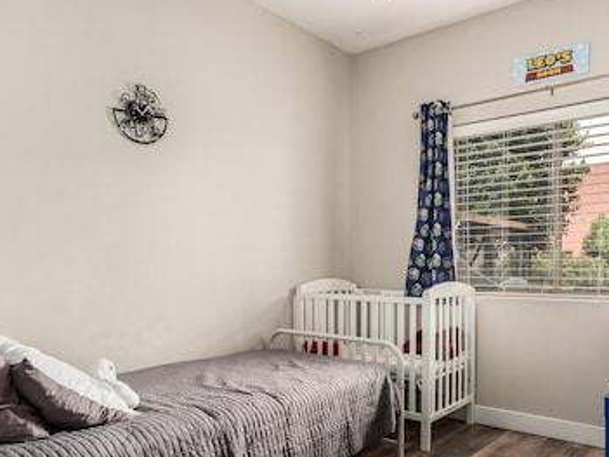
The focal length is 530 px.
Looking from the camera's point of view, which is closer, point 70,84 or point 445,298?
point 70,84

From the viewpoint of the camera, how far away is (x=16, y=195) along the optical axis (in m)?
2.24

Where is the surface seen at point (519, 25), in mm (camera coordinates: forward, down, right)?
(3094, -1188, 1271)

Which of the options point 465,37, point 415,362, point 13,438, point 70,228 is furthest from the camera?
point 465,37

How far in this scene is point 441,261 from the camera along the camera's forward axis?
10.8ft

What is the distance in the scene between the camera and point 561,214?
2.94 meters

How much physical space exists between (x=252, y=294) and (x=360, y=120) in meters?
1.54

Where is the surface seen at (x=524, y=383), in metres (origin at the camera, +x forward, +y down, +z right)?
(3.00, 0.92, 1.31)

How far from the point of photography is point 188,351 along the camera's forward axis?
283 cm

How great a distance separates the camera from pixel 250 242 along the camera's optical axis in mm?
3193

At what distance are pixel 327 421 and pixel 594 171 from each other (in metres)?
1.98

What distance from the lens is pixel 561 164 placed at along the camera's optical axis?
2950 millimetres

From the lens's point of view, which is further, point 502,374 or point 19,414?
point 502,374

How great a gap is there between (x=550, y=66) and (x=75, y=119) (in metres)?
2.47

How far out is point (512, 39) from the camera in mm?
3124

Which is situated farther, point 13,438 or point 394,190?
point 394,190

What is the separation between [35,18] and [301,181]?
5.56 feet

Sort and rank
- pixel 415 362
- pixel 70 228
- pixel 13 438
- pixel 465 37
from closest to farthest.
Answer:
pixel 13 438
pixel 70 228
pixel 415 362
pixel 465 37

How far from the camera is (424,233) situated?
3341mm

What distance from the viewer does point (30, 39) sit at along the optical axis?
2322 mm

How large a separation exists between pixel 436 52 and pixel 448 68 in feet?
0.49

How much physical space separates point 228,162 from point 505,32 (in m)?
1.82

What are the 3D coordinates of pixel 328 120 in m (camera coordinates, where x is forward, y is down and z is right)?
(3.78, -0.75, 0.18)
